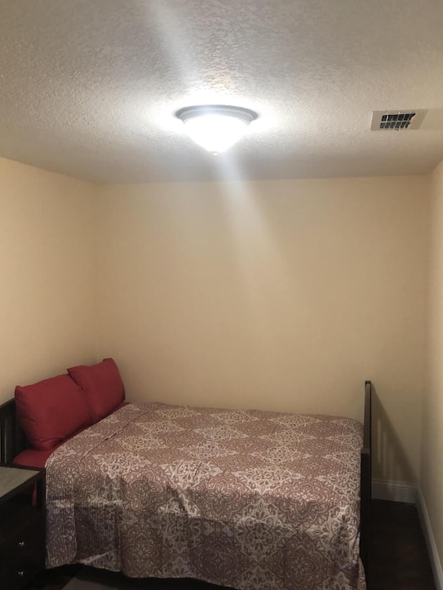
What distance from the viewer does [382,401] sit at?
12.8 ft

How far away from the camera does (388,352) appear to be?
388 cm

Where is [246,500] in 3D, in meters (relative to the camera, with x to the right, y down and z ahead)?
(0.12, 1.00, 2.66)

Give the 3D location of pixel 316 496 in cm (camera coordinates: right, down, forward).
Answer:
(46, 96, 260)

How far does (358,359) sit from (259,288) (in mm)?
882

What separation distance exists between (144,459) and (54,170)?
6.56 feet

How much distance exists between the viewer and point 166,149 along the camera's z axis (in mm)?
2951

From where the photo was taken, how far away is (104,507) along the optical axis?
2.82 m

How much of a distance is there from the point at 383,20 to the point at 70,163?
2.44 meters

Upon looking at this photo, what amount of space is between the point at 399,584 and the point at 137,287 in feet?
8.75

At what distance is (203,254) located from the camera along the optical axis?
4.16 meters

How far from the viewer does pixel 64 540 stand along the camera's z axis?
2843mm

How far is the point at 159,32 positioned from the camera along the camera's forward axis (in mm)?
1410

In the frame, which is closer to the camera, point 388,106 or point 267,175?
point 388,106

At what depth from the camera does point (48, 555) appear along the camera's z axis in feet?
9.31

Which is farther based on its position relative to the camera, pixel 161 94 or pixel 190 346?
pixel 190 346

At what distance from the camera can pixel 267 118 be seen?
2.29 meters

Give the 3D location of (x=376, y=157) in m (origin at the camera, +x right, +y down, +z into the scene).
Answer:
(0.89, -0.79, 3.10)

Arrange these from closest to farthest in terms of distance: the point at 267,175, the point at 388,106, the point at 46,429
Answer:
the point at 388,106 → the point at 46,429 → the point at 267,175

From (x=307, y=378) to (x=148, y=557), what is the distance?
1.78m

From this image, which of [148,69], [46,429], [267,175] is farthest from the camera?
[267,175]

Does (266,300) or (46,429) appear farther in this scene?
(266,300)

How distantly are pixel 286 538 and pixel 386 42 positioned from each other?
2.14m
